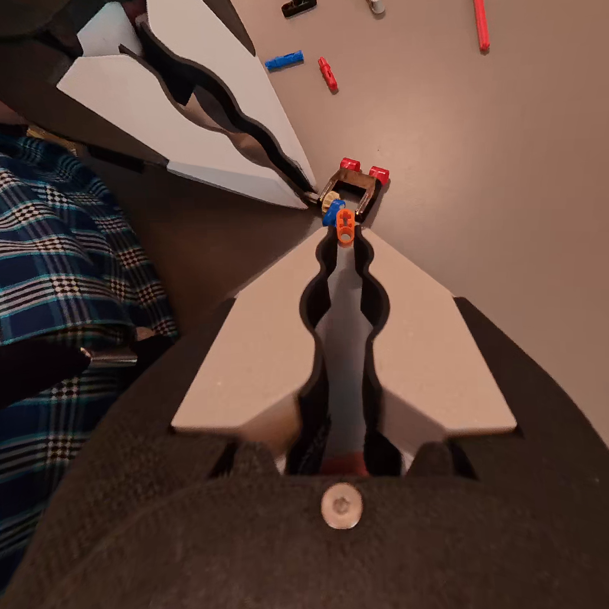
In terms of distance from the camera, does the spot at pixel (387,304) exceed the small orange connector at (345,225)? no
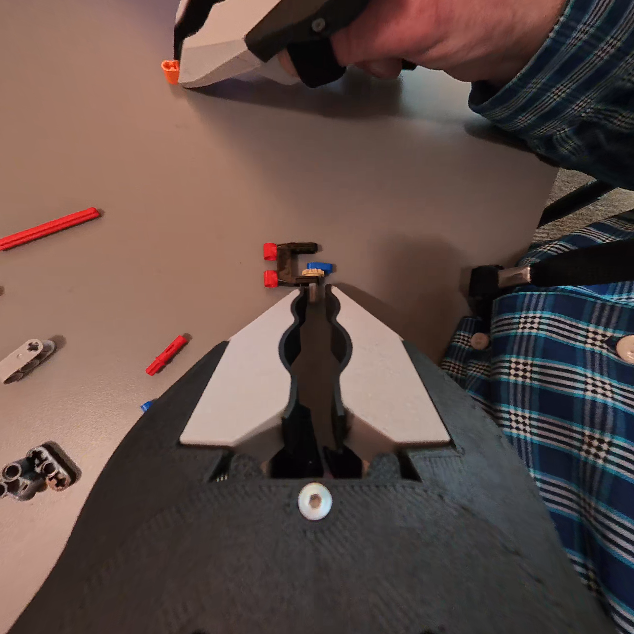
In terms of distance from the camera, does the spot at pixel (176,153) exceed the spot at pixel (552,153)? no
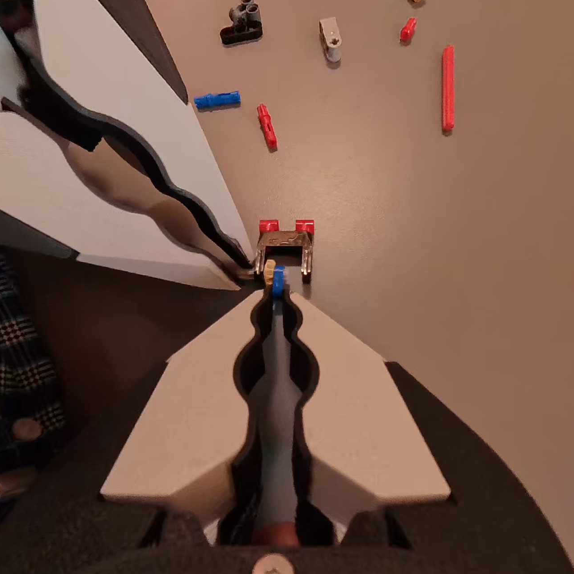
In terms of distance from the camera, does the blue pin at (217,100) exceed the spot at pixel (411,327)? yes
